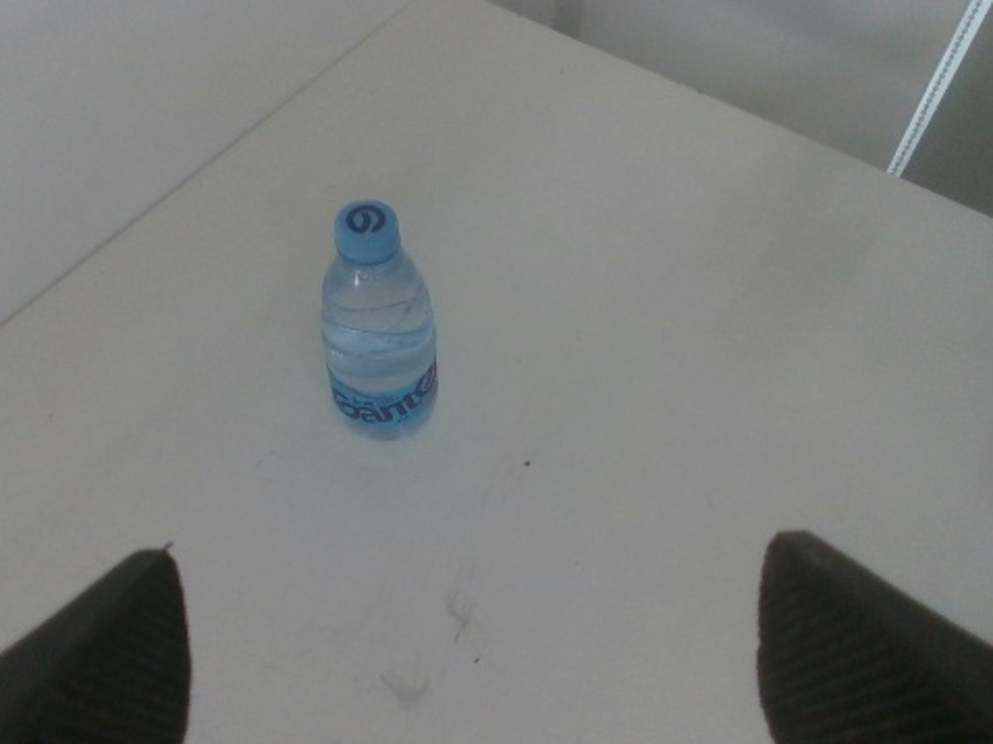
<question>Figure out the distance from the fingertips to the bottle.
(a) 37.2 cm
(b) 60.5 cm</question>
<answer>(a) 37.2 cm</answer>
